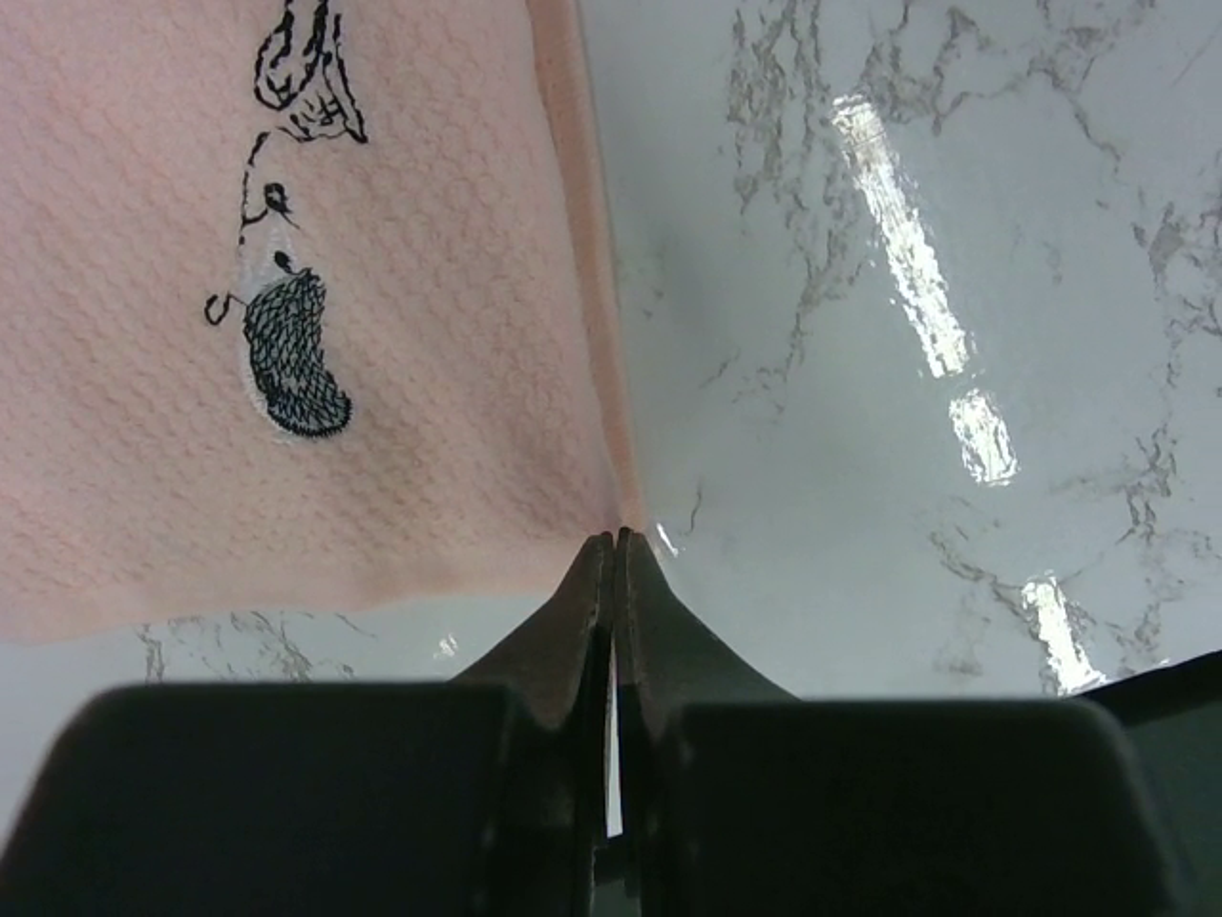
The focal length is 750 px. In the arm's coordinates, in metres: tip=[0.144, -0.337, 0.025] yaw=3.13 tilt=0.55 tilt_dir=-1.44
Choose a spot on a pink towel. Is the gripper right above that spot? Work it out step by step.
Pink towel: at (312, 344)
Going straight down, the gripper lands at: (619, 528)
Offset right in the picture ~ -0.060 m
Offset up in the picture ~ 0.040 m
Picture right, in the arm's axes = (cos(yaw), sin(yaw)) = (cos(3.13), sin(3.13)) = (-1.000, 0.012)
Picture up, in the arm's axes = (-sin(yaw), cos(yaw)) = (-0.012, -1.000)
Move = offset right * picture right + offset up * picture up = -0.060 * (-1.000, 0.012) + 0.040 * (-0.012, -1.000) = (0.060, -0.041) m
Goal = tip + move = (0.144, -0.337) + (0.060, -0.041) = (0.204, -0.378) m
Length of the move = sqrt(0.060**2 + (-0.041)**2) = 0.073 m
Lined up (within 0.02 m)? 0.073 >= 0.02, so no
